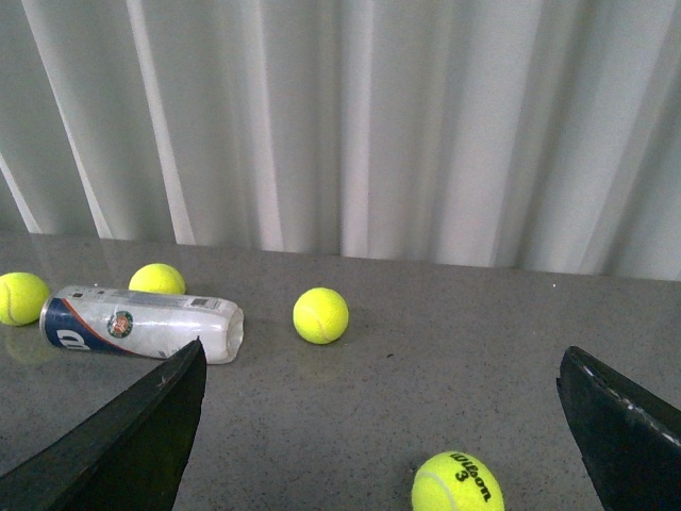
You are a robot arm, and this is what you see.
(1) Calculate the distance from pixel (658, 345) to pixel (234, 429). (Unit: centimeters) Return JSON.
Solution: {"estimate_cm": 52.8}
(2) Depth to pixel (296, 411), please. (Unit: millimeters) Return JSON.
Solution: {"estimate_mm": 440}
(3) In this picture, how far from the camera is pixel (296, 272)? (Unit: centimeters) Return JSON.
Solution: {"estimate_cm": 68.6}
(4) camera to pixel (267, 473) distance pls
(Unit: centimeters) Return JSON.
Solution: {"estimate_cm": 37.9}
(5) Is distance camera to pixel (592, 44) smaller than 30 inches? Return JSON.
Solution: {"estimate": true}
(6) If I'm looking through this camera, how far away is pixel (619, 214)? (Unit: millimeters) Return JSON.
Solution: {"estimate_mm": 650}
